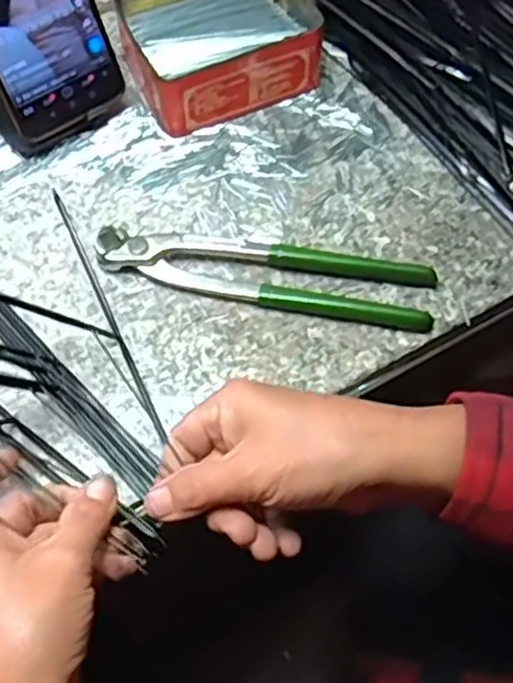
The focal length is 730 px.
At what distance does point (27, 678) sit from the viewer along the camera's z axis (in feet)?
0.889

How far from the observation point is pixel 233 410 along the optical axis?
1.116 ft

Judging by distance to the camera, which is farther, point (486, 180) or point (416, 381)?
point (416, 381)

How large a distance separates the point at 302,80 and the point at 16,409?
0.294m

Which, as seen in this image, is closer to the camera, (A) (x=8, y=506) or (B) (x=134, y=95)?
(A) (x=8, y=506)

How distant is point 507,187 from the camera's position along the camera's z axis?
0.477 metres

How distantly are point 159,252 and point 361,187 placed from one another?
0.142 meters

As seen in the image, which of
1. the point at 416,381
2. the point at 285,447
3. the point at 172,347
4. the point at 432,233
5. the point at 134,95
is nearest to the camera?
the point at 285,447

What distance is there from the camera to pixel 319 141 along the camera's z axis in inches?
19.71

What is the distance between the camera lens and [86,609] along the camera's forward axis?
297 millimetres

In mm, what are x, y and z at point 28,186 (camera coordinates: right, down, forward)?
(-153, -104, 481)

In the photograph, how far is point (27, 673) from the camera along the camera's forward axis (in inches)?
10.69

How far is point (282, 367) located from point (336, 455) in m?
0.110

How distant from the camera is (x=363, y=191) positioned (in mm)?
481

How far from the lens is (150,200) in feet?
1.561

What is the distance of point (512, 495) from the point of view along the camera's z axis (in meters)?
0.322

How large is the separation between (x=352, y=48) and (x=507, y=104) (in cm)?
11.7

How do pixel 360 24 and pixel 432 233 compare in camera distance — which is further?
pixel 360 24

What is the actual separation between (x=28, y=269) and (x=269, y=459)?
0.217 metres

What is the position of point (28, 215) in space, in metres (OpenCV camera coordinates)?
(-0.149, -0.082, 0.470)

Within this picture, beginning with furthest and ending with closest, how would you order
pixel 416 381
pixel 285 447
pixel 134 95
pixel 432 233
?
pixel 416 381, pixel 134 95, pixel 432 233, pixel 285 447

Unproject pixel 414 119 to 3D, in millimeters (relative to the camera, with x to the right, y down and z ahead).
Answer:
(107, -152, 507)

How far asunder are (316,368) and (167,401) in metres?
0.087
